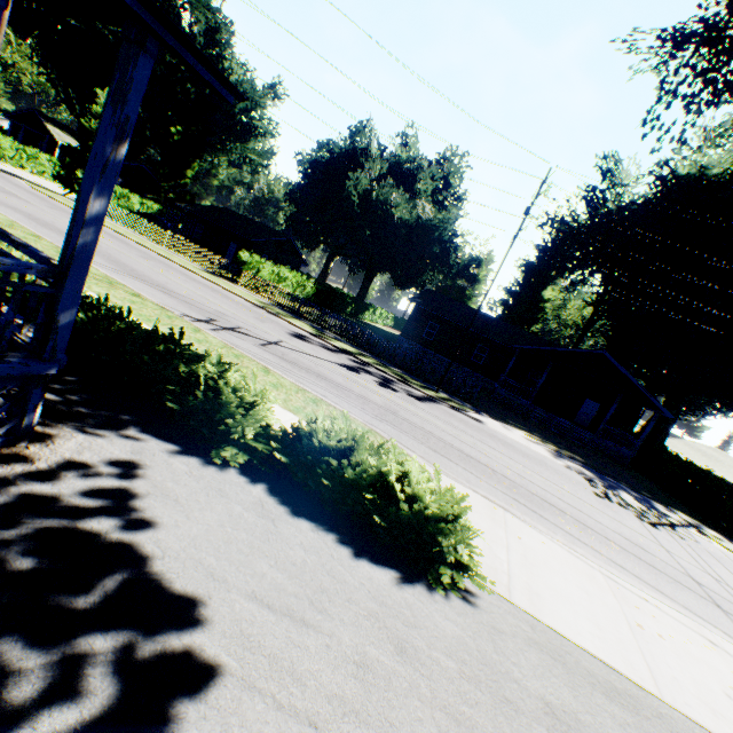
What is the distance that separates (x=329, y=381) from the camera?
1248 centimetres

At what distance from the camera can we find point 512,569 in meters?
6.18

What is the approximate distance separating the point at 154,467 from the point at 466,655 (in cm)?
438

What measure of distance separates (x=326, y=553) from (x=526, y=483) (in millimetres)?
8674

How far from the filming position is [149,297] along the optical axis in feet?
41.4

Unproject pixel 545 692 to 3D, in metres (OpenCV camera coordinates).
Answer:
(2.01, 3.66, 4.11)

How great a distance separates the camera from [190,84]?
51.9m

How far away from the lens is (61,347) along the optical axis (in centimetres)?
402

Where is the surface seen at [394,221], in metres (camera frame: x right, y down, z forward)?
(3.07, -15.86, 40.12)

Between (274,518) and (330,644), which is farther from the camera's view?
(274,518)

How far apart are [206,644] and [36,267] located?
377cm

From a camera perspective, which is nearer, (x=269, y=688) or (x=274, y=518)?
(x=269, y=688)

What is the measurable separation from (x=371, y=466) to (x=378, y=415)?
19.4 ft

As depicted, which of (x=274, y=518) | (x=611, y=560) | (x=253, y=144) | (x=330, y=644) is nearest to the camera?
(x=330, y=644)

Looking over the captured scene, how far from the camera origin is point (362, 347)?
22.9 meters

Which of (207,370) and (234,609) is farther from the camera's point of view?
(207,370)

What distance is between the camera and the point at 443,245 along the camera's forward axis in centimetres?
3878

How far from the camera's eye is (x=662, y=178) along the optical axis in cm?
4269

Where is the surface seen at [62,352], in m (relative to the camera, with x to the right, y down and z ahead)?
(-3.37, -0.16, 4.06)

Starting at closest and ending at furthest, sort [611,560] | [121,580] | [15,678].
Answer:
[15,678] → [121,580] → [611,560]

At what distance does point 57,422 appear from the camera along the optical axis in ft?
15.6

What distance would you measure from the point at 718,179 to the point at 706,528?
3917 cm

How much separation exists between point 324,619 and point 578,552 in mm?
6883
